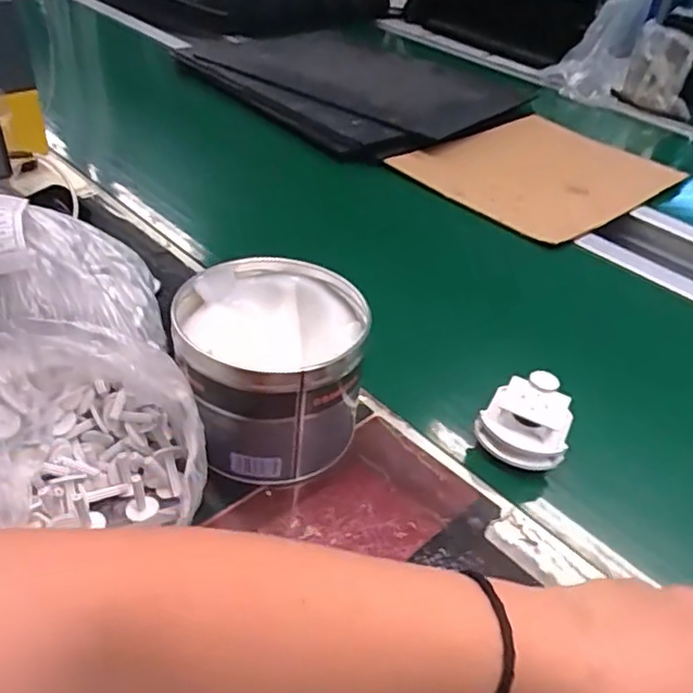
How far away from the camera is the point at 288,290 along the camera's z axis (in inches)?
18.25

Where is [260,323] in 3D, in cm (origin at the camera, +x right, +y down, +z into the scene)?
(-6.4, -1.6, 46.2)

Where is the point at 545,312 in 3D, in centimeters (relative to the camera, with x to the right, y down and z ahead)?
(25.6, -4.2, 82.7)

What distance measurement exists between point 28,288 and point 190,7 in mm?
1313

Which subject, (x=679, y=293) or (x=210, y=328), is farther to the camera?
(x=679, y=293)

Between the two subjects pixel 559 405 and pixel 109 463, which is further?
pixel 559 405

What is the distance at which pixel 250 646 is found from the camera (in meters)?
0.225

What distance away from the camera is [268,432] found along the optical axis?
0.397 m

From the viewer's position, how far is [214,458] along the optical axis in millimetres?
420

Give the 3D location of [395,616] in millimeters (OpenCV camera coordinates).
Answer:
(19, 106, 241)

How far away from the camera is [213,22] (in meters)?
1.459

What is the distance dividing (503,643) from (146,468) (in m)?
0.244

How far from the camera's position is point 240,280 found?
0.461 meters

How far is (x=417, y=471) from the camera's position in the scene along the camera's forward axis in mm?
449

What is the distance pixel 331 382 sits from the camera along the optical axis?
0.389 m

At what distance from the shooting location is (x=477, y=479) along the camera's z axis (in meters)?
0.454

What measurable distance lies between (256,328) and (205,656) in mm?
272

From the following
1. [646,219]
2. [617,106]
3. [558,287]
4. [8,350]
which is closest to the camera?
[8,350]

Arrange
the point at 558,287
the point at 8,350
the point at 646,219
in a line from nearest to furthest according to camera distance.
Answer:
the point at 8,350
the point at 558,287
the point at 646,219

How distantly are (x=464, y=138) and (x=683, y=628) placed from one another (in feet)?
2.765

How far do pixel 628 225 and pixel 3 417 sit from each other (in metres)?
0.772

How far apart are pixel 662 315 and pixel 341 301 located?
1.496ft

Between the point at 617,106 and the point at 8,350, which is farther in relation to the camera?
the point at 617,106
